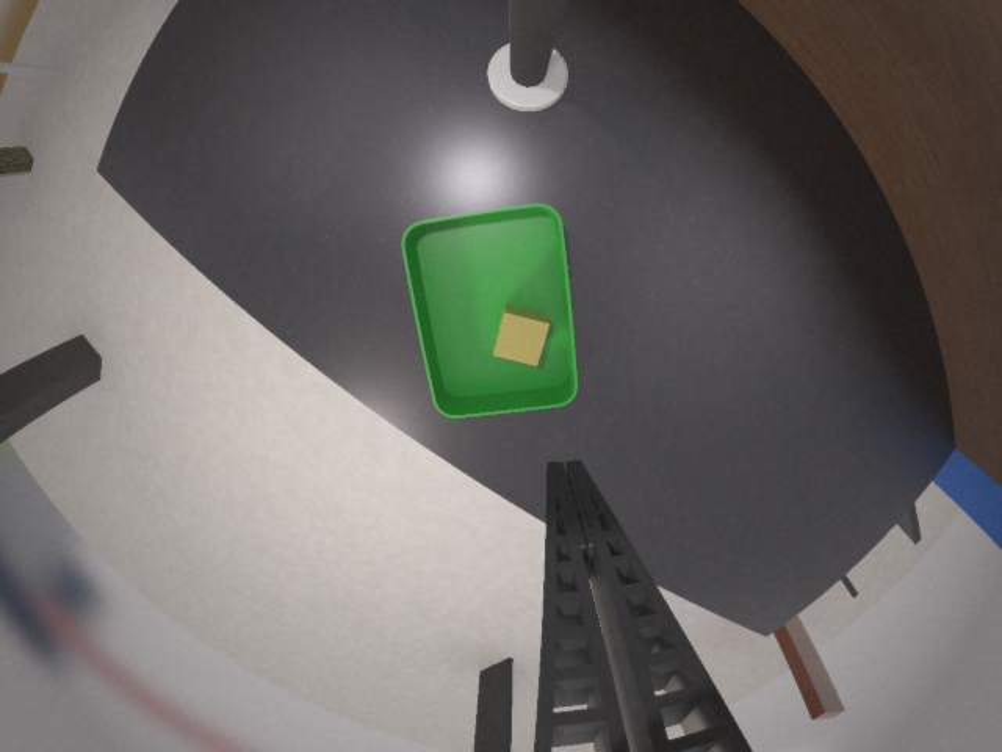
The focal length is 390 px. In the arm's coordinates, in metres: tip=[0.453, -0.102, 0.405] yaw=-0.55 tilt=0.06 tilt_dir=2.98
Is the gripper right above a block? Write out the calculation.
Block: at (522, 334)
Where the gripper would land: (529, 296)
Error right in the picture ≈ -0.010 m
Error up in the picture ≈ -0.032 m
Picture right, in the arm's axes = (cos(yaw), sin(yaw)) = (cos(-0.55), sin(-0.55)) = (0.853, -0.523)
Picture up, in the arm's axes = (-sin(yaw), cos(yaw)) = (0.523, 0.853)
Move = error right × picture right + error up × picture up = -0.010 × (0.853, -0.523) + (-0.032) × (0.523, 0.853) = (-0.025, -0.022) m
New position = tip + move = (0.453, -0.102) + (-0.025, -0.022) = (0.428, -0.124) m
Length of the move = √((-0.025)² + (-0.022)²) = 0.033 m
Lined up (within 0.02 m)? 0.033 ≥ 0.02, so no
